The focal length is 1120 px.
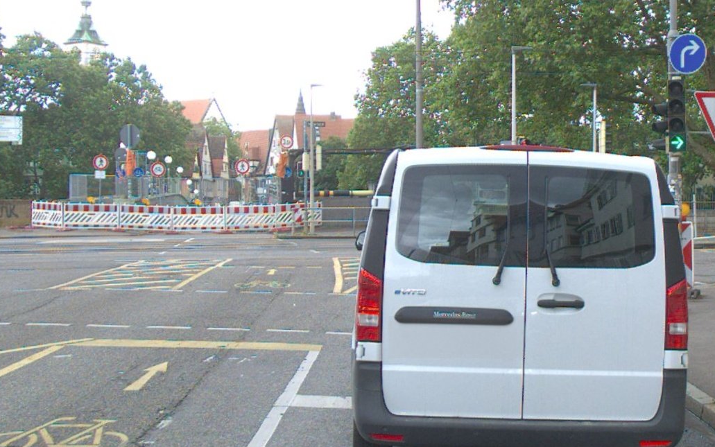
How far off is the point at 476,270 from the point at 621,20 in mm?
37807

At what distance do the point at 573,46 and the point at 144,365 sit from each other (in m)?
32.5

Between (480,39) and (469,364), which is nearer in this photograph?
(469,364)

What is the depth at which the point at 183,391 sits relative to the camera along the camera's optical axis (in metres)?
9.37

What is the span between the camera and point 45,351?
11.6 metres

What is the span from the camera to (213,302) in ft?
53.7

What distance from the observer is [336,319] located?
14603mm

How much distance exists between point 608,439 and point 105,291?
535 inches

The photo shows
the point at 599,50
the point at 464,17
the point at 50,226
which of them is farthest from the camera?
the point at 50,226

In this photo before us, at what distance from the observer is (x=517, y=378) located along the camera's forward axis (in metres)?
5.75

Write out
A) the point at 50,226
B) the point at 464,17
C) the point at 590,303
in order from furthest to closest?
1. the point at 50,226
2. the point at 464,17
3. the point at 590,303

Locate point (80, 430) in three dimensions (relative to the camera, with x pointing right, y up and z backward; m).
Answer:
(-1.89, -1.35, -7.94)

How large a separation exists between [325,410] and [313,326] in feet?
17.1

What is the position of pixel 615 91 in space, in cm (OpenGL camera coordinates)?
(1128, 550, -4814)

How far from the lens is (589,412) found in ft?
18.9

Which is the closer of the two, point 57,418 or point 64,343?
point 57,418

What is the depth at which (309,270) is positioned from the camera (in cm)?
2286

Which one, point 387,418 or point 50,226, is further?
point 50,226

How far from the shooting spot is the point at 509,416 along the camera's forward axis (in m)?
5.75

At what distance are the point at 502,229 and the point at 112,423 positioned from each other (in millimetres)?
3584

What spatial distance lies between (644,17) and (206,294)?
3163 centimetres

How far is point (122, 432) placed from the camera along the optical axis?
7.85 meters

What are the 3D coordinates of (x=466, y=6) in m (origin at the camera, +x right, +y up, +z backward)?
(4.30, 8.17, -44.00)
